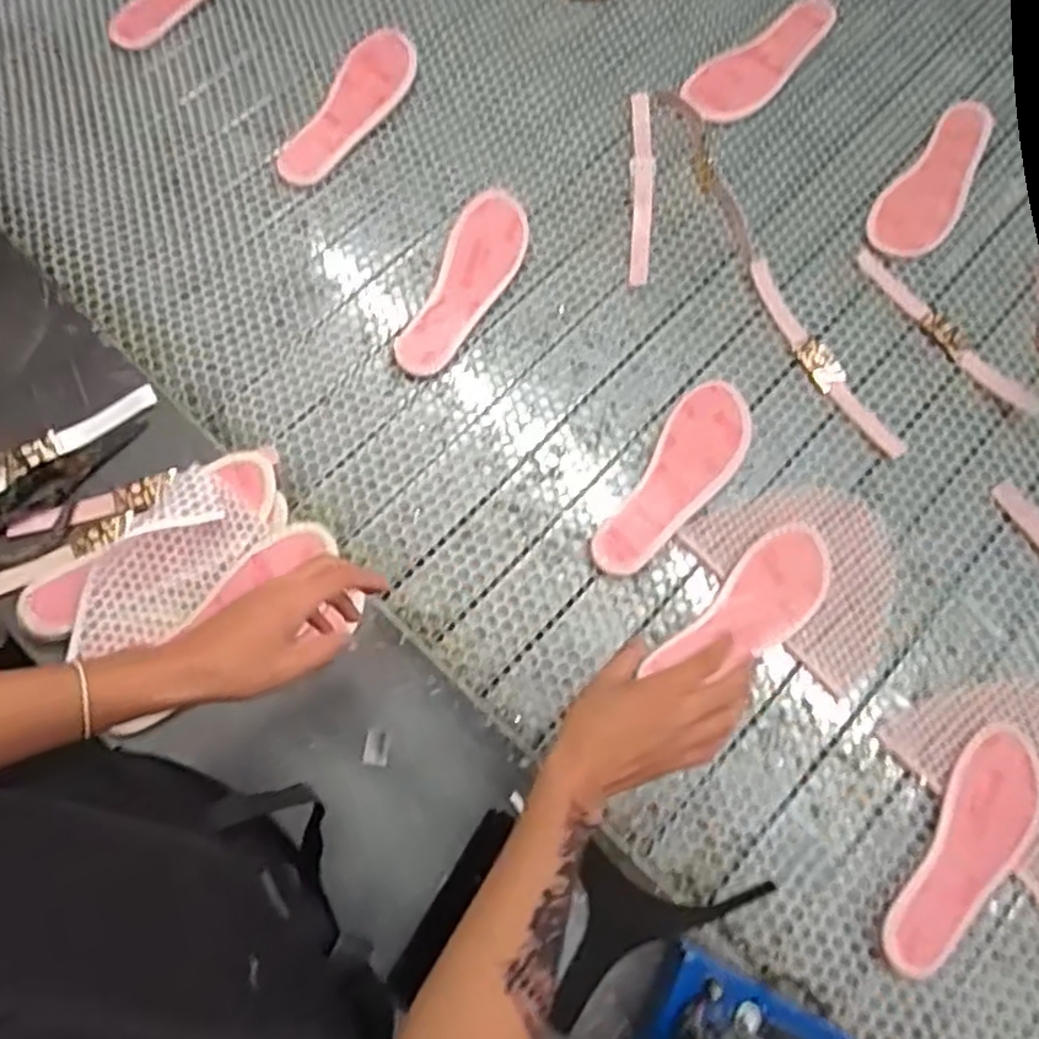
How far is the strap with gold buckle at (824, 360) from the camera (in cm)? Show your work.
Edges: (748, 263), (895, 459)
Physical size ≈ 26.0 cm
Apparent size = √((895 - 748)² + (459 - 263)²) = 245 px
Focal length ≈ 760 px
Distance = focal length × physical size / apparent size = 760 × 26.0 / 245 = 80.7 cm
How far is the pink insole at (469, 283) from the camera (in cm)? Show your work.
Edges: (510, 195), (416, 378)
Physical size ≈ 22.2 cm
Apparent size = √((510 - 416)² + (378 - 195)²) = 206 px
Distance = focal length × physical size / apparent size = 760 × 22.2 / 206 = 81.9 cm
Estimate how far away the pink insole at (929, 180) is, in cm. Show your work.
Edges: (988, 107), (874, 250)
Physical size ≈ 20.7 cm
Apparent size = √((988 - 874)² + (250 - 107)²) = 183 px
Distance = focal length × physical size / apparent size = 760 × 20.7 / 183 = 86.0 cm
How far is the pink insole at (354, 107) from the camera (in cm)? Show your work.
Edges: (404, 34), (294, 186)
Physical size ≈ 21.8 cm
Apparent size = √((404 - 294)² + (186 - 34)²) = 188 px
Distance = focal length × physical size / apparent size = 760 × 21.8 / 188 = 88.1 cm
